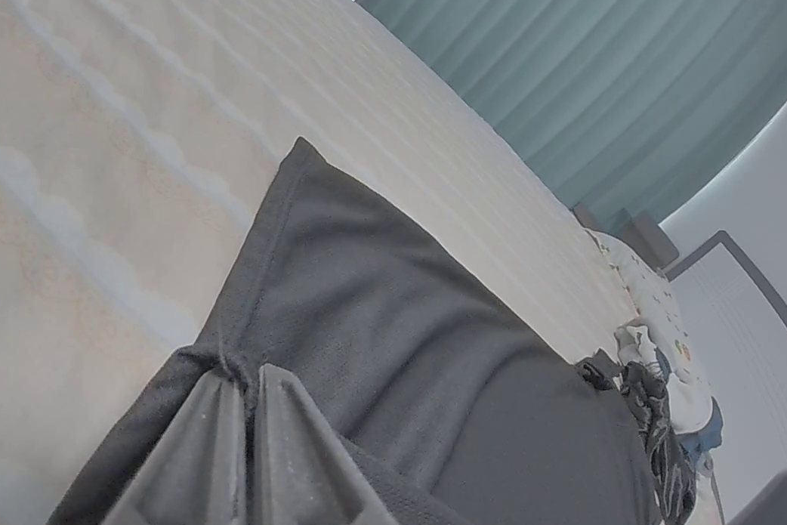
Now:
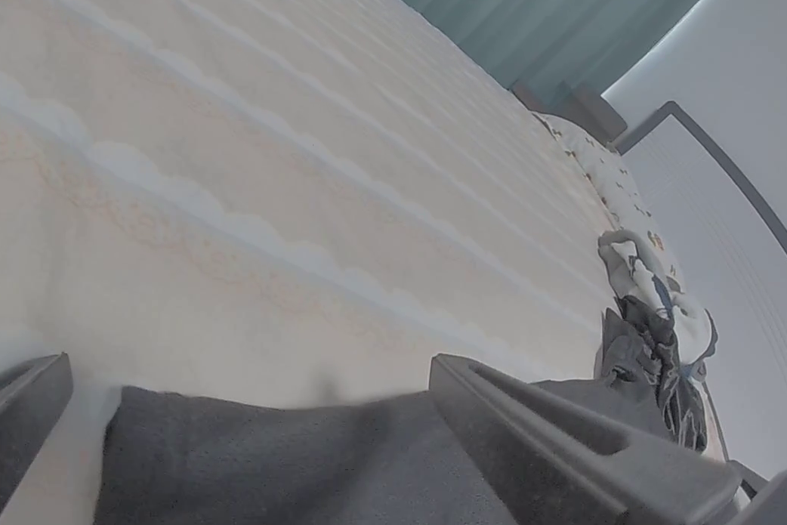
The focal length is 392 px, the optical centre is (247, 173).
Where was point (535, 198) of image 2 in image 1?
[548, 257]
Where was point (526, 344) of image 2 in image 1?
[498, 291]
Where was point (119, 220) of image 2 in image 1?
[290, 115]
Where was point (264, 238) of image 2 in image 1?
[345, 149]
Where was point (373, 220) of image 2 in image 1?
[401, 177]
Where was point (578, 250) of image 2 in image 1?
[585, 310]
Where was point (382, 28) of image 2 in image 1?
[444, 114]
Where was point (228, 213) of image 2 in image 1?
[330, 134]
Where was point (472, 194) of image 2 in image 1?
[481, 214]
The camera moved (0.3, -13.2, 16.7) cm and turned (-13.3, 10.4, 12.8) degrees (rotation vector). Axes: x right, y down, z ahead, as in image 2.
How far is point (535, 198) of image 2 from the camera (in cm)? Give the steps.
Same point in image 1: (548, 257)
Lens distortion: too large to triangulate
Depth ≈ 45.6 cm
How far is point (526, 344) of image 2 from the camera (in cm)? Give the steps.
Same point in image 1: (498, 291)
Lens distortion: too large to triangulate
Depth ≈ 21.5 cm
